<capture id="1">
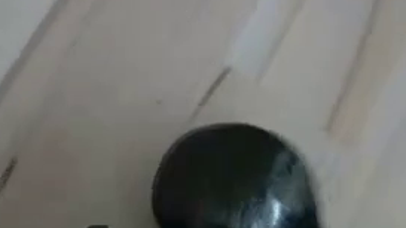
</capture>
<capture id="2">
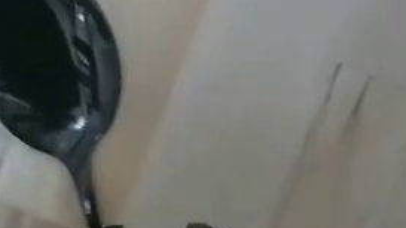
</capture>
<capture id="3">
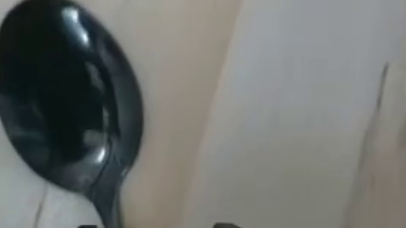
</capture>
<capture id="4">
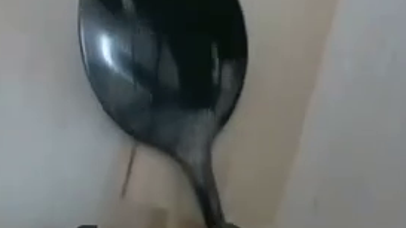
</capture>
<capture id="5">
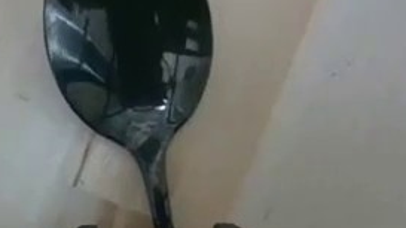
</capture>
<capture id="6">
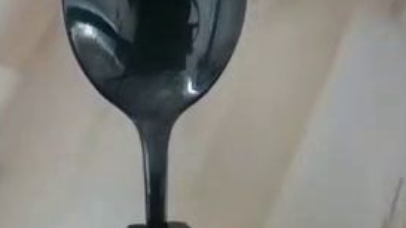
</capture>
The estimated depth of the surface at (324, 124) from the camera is 0.226 m.
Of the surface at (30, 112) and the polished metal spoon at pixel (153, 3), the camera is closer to the polished metal spoon at pixel (153, 3).
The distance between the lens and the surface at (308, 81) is 0.233 m.
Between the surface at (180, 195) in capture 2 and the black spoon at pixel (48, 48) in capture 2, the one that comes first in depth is the black spoon at pixel (48, 48) in capture 2.
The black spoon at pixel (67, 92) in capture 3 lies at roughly 0.128 m from the camera.
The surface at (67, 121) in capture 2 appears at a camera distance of 0.125 m.
